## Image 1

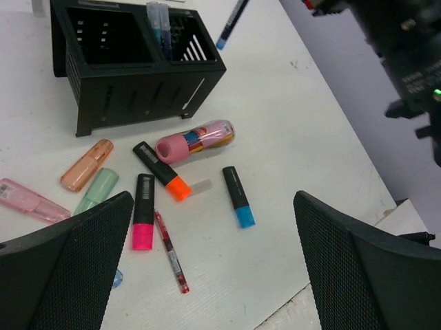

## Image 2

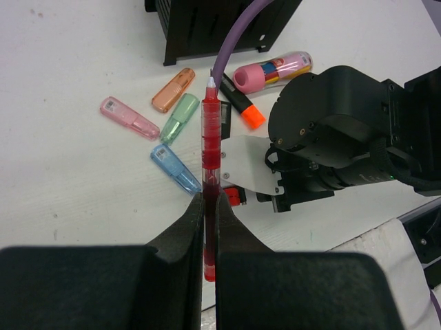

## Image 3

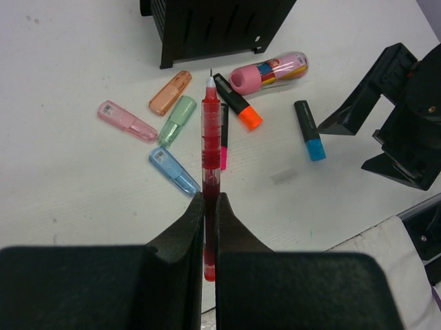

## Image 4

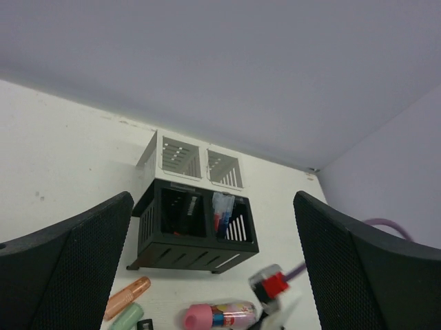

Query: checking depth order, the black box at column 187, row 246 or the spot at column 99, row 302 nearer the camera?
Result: spot at column 99, row 302
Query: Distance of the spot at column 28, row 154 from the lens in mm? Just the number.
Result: 470
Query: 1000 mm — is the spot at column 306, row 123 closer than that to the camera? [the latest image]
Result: yes
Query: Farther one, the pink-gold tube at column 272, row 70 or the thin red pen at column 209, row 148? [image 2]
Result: pink-gold tube
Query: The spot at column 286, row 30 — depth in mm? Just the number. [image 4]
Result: 559
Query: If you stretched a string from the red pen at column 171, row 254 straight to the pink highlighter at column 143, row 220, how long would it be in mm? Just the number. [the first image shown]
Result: 59
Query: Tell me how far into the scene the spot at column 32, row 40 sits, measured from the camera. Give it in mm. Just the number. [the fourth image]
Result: 510
